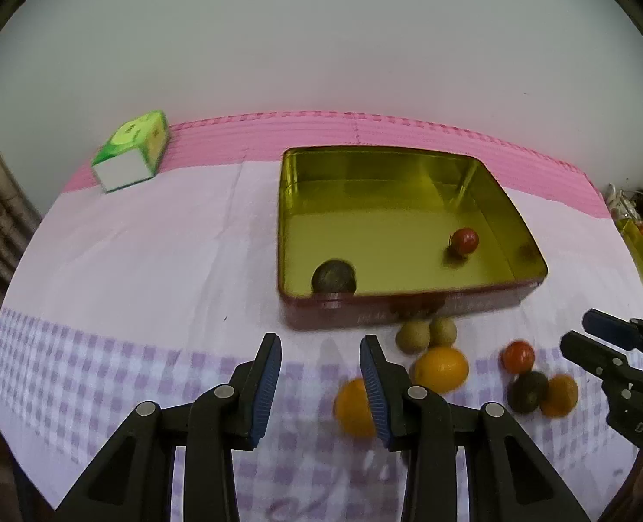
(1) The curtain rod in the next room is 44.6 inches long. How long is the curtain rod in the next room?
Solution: 44.6 inches
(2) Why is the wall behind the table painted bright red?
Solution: The wall isn't bright red; it is a plain pale grey or white.
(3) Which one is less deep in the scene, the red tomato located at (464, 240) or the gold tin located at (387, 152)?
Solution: red tomato
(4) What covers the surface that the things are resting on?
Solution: A cloth with pink, white and purple checked areas covers it.
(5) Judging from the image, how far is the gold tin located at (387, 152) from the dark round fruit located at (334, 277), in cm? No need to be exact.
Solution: 16
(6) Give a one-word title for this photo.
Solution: Sorting
